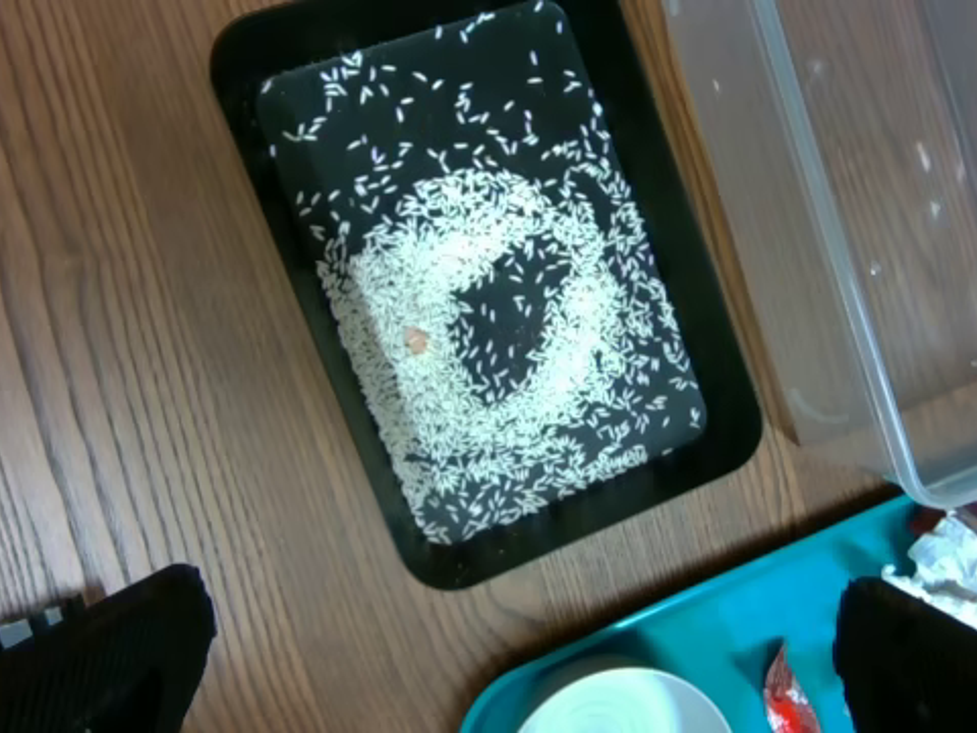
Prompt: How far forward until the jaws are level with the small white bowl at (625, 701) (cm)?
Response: roughly 17 centimetres

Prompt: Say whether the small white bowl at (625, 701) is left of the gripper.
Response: no

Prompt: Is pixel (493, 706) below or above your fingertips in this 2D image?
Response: below

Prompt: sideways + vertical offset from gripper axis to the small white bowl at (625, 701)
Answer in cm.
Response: right by 5 centimetres and down by 24 centimetres

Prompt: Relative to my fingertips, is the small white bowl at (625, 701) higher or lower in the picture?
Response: lower

